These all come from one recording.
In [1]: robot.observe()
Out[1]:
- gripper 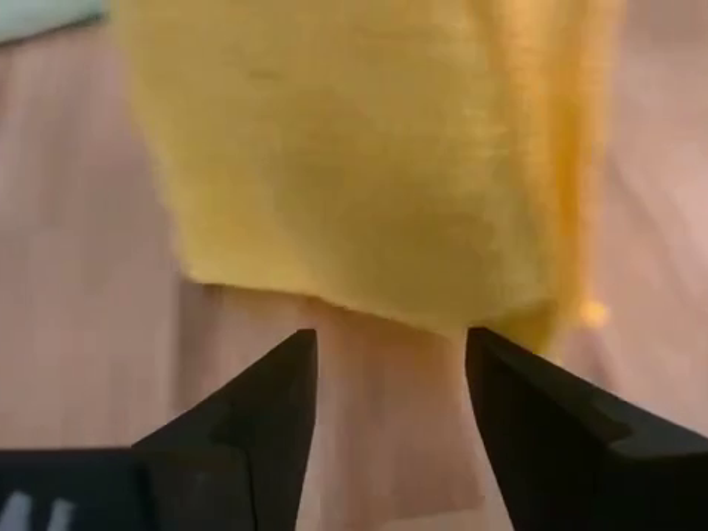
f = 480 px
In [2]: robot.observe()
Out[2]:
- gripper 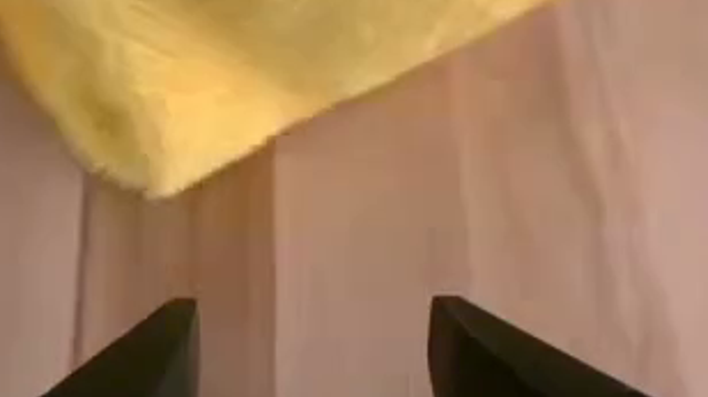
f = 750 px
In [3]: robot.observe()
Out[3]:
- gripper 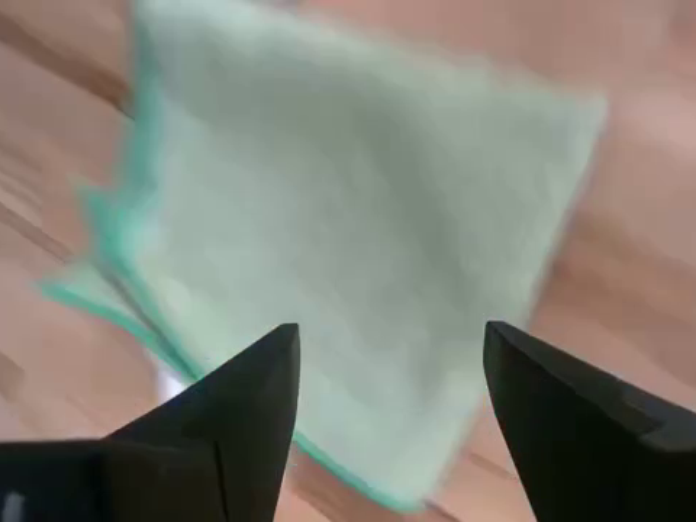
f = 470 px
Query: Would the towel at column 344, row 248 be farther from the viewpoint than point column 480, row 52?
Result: Yes.
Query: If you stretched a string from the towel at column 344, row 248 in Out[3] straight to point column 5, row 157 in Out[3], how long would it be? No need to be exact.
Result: 224 millimeters.
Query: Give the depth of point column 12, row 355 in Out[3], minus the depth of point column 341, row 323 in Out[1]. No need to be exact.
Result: 153 millimeters.
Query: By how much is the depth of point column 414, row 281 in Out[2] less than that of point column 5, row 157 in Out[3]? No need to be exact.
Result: 117 millimeters.
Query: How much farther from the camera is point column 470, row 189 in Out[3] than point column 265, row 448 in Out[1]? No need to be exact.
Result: 127 millimeters.
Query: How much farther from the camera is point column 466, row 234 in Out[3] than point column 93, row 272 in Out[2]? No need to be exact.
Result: 38 millimeters.
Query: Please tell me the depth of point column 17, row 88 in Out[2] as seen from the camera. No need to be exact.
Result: 170 millimeters.
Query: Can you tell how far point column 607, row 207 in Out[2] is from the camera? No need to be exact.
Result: 180 millimeters.
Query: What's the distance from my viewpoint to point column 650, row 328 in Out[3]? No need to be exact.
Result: 175 millimeters.
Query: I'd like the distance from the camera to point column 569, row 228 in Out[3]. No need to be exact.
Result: 180 millimeters.
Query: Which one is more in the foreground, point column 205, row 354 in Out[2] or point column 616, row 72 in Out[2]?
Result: Point column 205, row 354 in Out[2].
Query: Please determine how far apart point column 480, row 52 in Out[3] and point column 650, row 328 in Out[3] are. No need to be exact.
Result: 124 millimeters.
